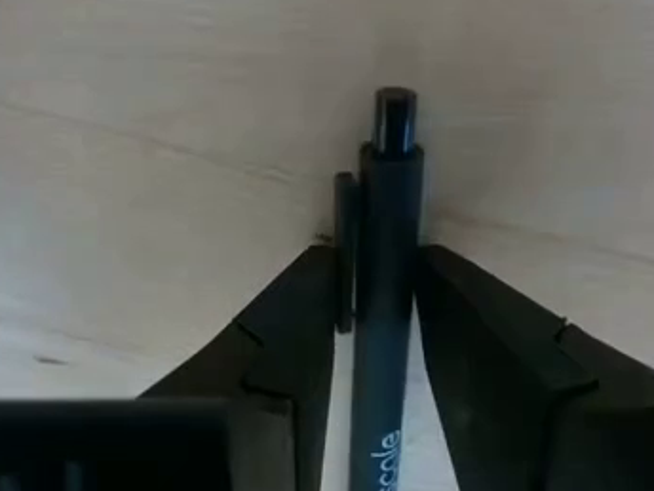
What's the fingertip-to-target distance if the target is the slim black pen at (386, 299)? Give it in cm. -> 0.7
